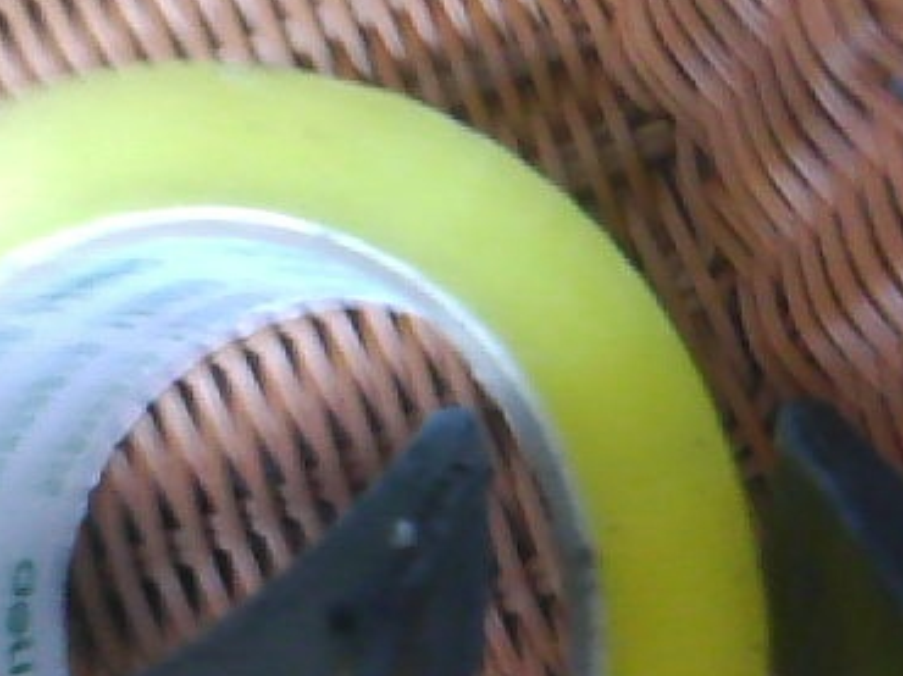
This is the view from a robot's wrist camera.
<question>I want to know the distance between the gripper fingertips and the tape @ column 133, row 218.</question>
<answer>0.057 metres.</answer>
